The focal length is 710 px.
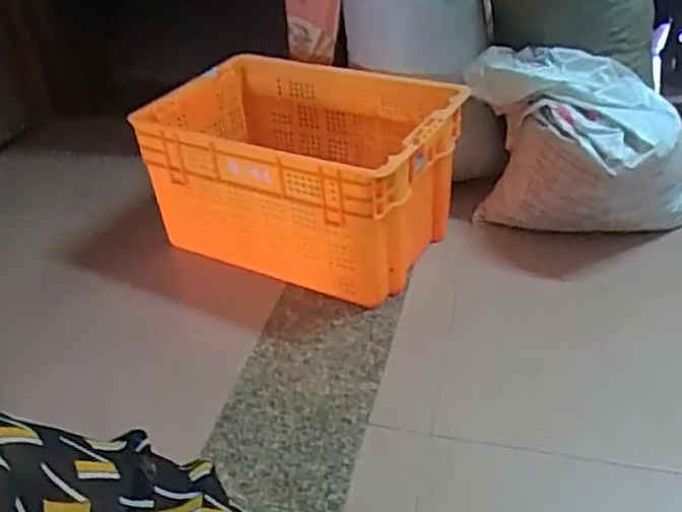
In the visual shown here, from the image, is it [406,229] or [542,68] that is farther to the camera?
[542,68]

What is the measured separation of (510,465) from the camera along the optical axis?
1.111 m

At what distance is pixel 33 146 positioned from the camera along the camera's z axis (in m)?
2.237

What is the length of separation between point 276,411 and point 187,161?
56.6 centimetres

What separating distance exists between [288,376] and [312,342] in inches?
3.20

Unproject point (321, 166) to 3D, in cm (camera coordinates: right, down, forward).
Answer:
(-3.5, -16.0, 126.2)

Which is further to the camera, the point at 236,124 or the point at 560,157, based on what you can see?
the point at 236,124

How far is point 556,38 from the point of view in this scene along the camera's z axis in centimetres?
172.5

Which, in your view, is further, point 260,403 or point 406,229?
point 406,229

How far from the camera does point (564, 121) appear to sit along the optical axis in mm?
1380

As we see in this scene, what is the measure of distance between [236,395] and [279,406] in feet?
0.290

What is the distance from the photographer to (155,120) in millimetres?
1526

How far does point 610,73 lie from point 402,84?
49.2cm

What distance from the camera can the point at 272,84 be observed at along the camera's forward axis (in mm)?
1719

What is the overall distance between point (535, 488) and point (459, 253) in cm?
68.3

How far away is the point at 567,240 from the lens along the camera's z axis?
163.2cm

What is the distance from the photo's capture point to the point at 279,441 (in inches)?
46.07

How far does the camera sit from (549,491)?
1.100 m

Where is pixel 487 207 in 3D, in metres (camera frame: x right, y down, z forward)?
(0.344, -0.113, 1.666)

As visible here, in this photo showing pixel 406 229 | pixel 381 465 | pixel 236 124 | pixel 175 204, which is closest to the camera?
pixel 381 465

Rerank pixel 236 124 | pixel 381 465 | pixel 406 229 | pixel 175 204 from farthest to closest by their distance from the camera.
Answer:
pixel 236 124 → pixel 175 204 → pixel 406 229 → pixel 381 465

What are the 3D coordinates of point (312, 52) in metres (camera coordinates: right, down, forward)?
(-0.075, -0.525, 1.830)

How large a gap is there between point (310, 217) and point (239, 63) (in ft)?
1.916
